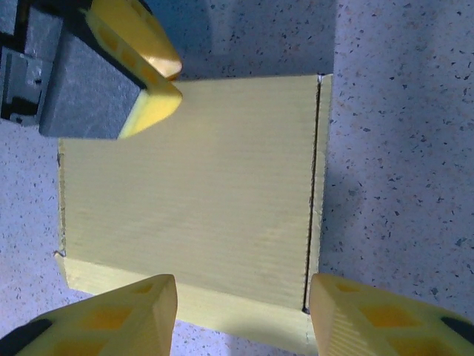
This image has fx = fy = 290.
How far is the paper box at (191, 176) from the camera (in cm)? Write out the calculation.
Real span ≈ 16.0 cm
Edges: (183, 320), (197, 81)
Span in the image = √((197 - 183)² + (320 - 81)²) = 239 px
Distance = focal length × real span / span in the image = 290 × 16.0 / 239 = 19.4 cm
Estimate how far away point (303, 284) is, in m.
0.16
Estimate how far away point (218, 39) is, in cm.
20.7
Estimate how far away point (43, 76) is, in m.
0.12
